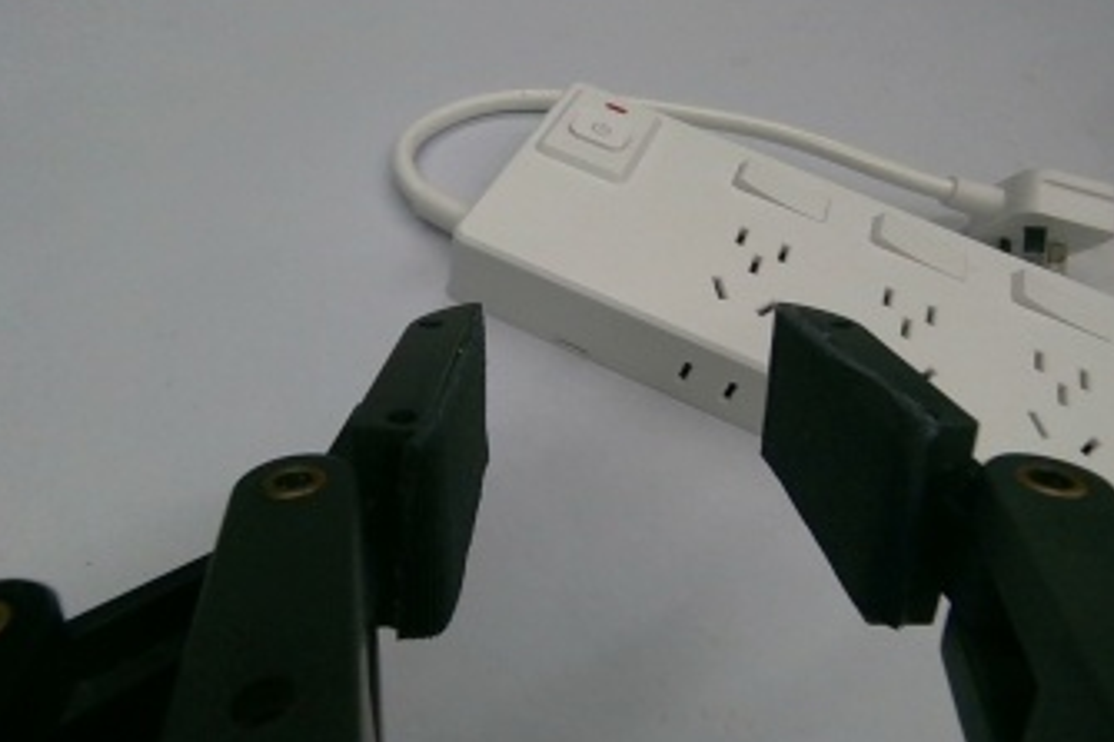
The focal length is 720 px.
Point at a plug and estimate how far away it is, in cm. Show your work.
Location: (1052, 214)
Edges: (958, 193), (1112, 235)
Apparent size = sqrt((1112 - 958)**2 + (235 - 193)**2) = 160 px
Real size ~ 5.0 cm
Depth = focal length * real size / apparent size = 720 * 5.0 / 160 = 22.5 cm
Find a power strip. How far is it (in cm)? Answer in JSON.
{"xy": [640, 234], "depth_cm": 20.0}
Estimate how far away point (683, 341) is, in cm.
18.3
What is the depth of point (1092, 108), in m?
0.343
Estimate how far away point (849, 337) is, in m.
0.096
